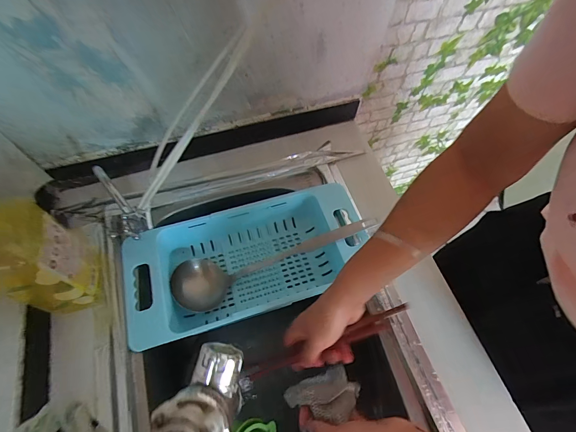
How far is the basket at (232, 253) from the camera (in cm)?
54.6
